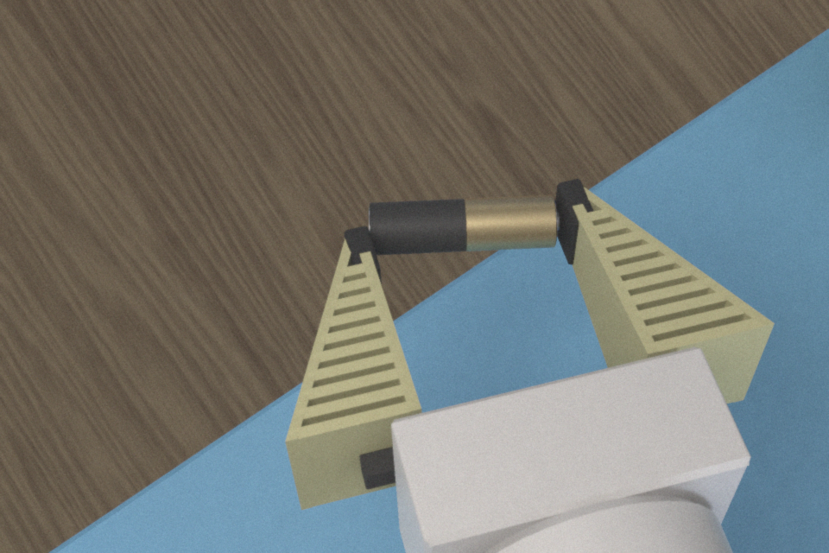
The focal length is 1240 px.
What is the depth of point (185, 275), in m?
1.327
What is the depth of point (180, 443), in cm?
128.6
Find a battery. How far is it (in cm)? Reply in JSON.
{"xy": [464, 225], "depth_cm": 33.0}
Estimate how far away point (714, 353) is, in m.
0.300
